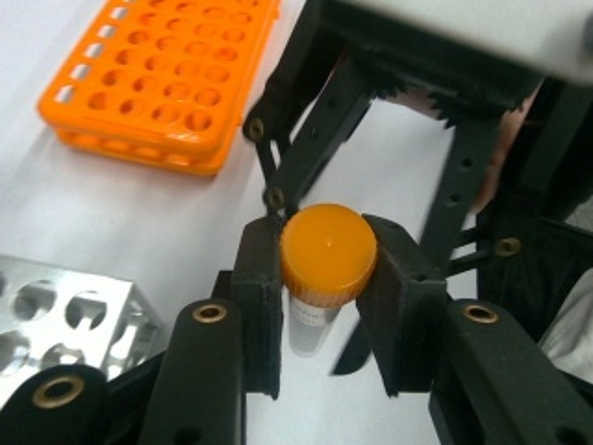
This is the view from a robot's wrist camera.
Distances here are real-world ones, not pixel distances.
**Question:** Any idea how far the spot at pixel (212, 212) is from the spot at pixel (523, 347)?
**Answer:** about 24.4 cm

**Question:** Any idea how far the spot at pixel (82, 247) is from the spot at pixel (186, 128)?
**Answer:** about 10.5 cm

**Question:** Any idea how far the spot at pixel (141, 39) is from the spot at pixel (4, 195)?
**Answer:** about 15.1 cm

